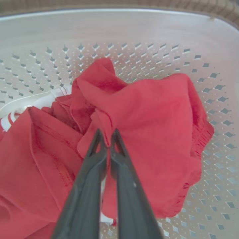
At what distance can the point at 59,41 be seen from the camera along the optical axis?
14.8 cm

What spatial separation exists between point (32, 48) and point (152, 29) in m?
0.114

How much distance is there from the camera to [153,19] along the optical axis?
5.86 inches

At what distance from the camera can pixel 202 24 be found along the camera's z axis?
151 mm

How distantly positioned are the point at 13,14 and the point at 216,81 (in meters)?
0.189

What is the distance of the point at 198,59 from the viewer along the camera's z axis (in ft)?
0.583

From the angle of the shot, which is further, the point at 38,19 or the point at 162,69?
the point at 162,69

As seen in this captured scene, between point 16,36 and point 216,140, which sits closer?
point 16,36

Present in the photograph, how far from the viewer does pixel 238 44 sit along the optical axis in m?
0.148

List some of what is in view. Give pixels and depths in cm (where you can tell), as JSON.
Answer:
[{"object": "clothing", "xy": [156, 126]}, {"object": "basket", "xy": [126, 30], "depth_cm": 15.7}]

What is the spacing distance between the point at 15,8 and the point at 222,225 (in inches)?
10.33

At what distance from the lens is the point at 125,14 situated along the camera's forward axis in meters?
0.138

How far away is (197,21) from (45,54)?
14.4 centimetres

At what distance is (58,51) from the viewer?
0.528ft

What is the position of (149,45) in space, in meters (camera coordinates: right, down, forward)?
(0.032, -0.079, 0.180)

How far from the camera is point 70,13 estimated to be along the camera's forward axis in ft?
0.400

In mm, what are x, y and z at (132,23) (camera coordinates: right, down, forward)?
(12, -87, 150)

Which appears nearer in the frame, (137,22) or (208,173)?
(137,22)
